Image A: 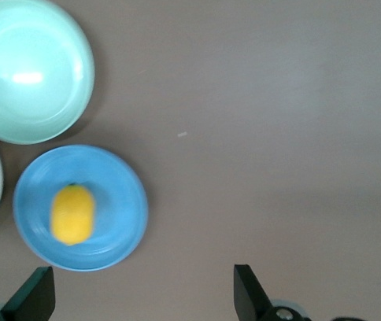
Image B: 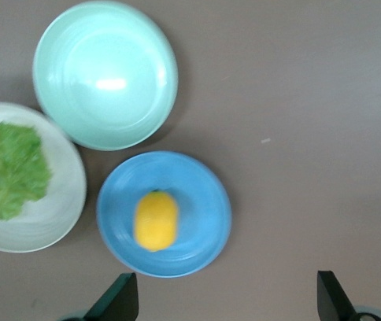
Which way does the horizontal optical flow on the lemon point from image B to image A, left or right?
left
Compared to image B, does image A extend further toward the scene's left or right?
right
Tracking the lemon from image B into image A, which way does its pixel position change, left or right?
left
